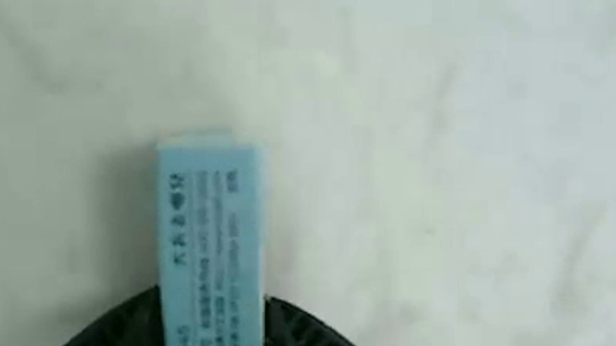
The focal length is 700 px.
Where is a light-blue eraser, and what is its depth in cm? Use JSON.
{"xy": [212, 303], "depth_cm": 12.2}
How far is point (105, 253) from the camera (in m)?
0.14
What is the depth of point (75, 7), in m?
0.13
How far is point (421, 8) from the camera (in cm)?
13.1
